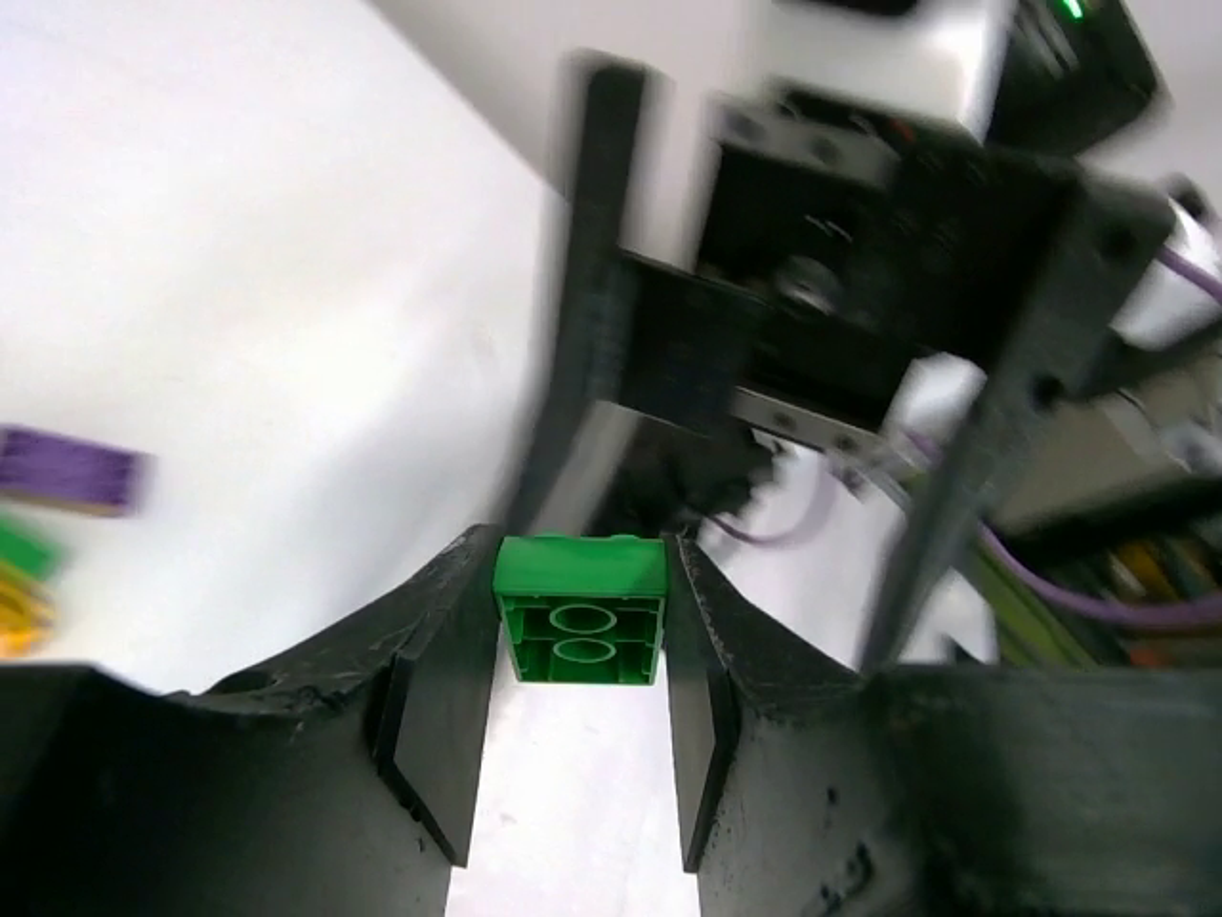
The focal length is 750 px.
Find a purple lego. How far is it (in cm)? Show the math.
Location: (44, 467)
Edges: (61, 505), (75, 440)
Apparent span = √((75 − 61)² + (505 − 440)²) = 66 px
True span ≈ 3.2 cm
Distance = focal length × true span / apparent span = 750 × 3.2 / 66 = 36.4 cm
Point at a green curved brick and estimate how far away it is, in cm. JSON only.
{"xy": [579, 600], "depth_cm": 13.8}
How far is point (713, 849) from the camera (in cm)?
7.2
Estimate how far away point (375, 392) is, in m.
0.509
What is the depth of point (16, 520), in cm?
34.9
